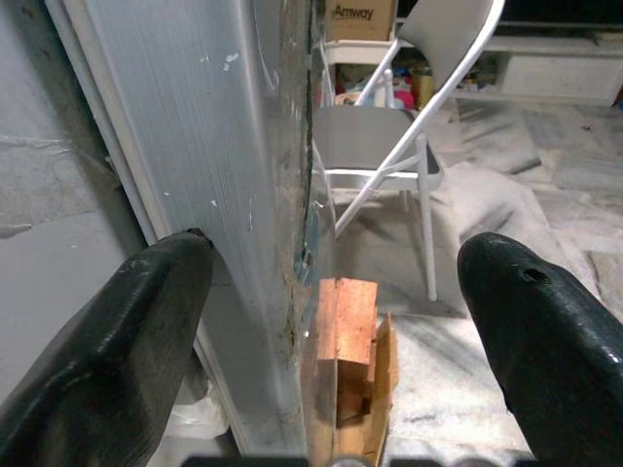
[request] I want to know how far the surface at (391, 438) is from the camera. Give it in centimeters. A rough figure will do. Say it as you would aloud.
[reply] eighty-three centimetres
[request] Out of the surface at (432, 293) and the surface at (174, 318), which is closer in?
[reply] the surface at (174, 318)
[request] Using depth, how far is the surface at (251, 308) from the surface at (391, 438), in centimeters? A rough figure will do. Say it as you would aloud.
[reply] eighty-four centimetres
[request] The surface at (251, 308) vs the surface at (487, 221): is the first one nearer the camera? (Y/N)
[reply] Y
